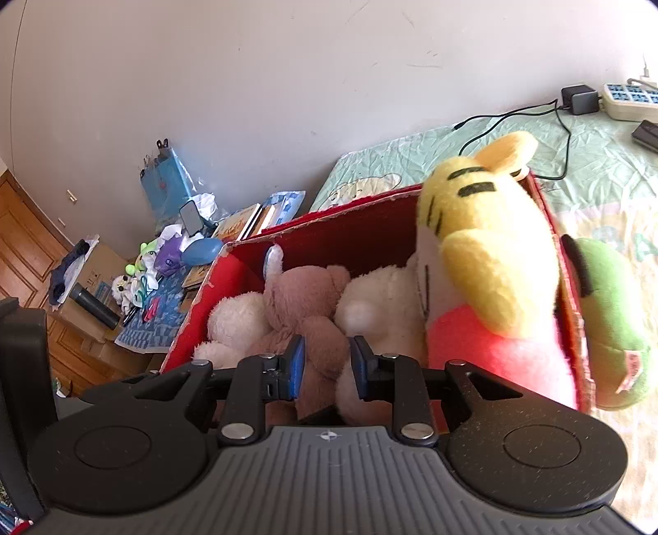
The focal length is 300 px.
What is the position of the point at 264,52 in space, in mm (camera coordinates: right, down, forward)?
(-134, -433, 500)

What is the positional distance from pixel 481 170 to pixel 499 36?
0.470 m

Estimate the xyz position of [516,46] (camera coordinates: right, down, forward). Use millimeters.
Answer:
(317, -376, 346)

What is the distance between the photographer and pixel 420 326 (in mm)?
179

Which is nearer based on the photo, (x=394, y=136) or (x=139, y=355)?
(x=394, y=136)

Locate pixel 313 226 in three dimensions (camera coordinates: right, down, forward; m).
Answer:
(-0.014, -0.035, 0.259)

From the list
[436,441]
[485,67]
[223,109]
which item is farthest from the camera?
[223,109]

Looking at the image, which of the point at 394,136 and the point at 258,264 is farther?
the point at 394,136

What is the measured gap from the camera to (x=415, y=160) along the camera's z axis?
48.8 cm

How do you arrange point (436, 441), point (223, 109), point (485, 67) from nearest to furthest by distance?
point (436, 441), point (485, 67), point (223, 109)

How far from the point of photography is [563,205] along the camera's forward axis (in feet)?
0.889

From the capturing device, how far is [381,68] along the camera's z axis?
47.4 cm

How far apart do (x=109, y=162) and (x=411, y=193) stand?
1.188 m

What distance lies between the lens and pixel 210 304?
283 mm

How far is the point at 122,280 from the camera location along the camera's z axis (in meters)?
0.896

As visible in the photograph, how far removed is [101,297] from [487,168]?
1265mm

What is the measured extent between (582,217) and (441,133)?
332mm

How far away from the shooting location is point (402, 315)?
184 mm

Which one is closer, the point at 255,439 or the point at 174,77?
the point at 255,439

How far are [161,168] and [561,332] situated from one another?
3.159ft

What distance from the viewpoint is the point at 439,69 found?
43.9cm

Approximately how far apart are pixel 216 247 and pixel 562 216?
568 millimetres

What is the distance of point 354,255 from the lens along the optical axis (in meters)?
0.271
